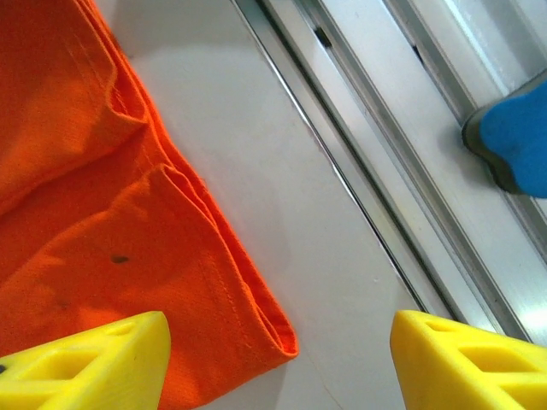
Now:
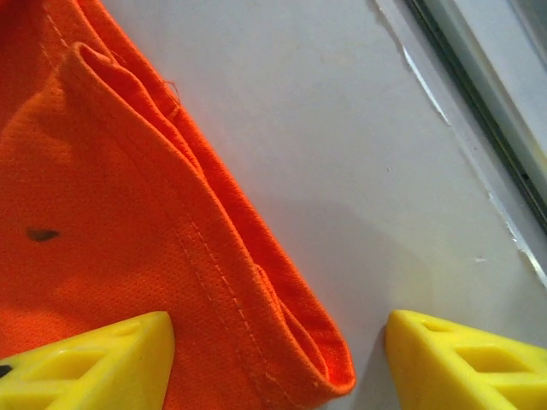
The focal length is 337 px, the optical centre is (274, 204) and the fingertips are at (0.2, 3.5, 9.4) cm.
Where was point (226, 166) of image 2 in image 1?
[230, 225]
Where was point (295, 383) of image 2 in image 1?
[264, 350]
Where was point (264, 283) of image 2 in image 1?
[248, 293]
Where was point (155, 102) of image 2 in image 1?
[195, 189]
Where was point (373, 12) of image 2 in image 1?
[318, 146]
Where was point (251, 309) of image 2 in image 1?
[241, 306]
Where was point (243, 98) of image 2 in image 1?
[244, 187]
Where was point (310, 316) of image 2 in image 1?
[274, 315]
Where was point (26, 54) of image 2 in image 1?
[127, 164]
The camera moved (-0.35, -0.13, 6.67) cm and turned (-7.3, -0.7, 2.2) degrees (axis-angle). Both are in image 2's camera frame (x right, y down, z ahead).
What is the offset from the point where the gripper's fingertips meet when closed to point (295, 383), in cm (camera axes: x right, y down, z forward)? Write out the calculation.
In image 1: (264, 350)
Lens distortion: small
Corrected for the turn = (264, 350) rotated by (7.3, 0.7, -2.2) degrees = (273, 302)
Parallax in y = 302 - 383 = -81 px
Pixels from centre = 302 - 204 = 98 px
Depth = (focal length * move down - pixels from centre * move ahead) / parallax = (337 * (-0.13) - 98 * 6.67) / (-81) = (-43.81 - 653.66) / (-81) = -697.47 / (-81) = 8.6 cm
Right of the camera = (x - centre x) * depth / focal length = (295 - 274) * 8.6 / 337 = 0.5 cm
Down from the camera = (y - centre y) * depth / focal length = (383 - 204) * 8.6 / 337 = 4.6 cm
Offset = (right, down, depth) - fingertips = (0.5, 4.6, 8.6) - (0.2, 3.5, 9.4) = (0.3, 1.1, -0.8) cm
Between the fingers? yes
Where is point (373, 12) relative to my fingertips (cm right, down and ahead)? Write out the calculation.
In image 1: (318, 146)
Lens distortion: small
Corrected for the turn = (318, 146) rotated by (7.3, 0.7, -2.2) degrees = (320, 99)
Parallax in y = 99 - 12 = 87 px
Pixels from centre = 99 - 204 = -105 px
Depth = (focal length * move down - pixels from centre * move ahead) / parallax = (337 * (-0.13) - (-105) * 6.67) / 87 = (-43.81 - (-700.35)) / 87 = 656.54 / 87 = 7.5 cm
Right of the camera = (x - centre x) * depth / focal length = (373 - 274) * 7.5 / 337 = 2.2 cm
Down from the camera = (y - centre y) * depth / focal length = (12 - 204) * 7.5 / 337 = -4.3 cm
Offset = (right, down, depth) - fingertips = (2.2, -4.3, 7.5) - (0.2, 3.5, 9.4) = (2.0, -7.8, -1.9) cm
Between the fingers? no
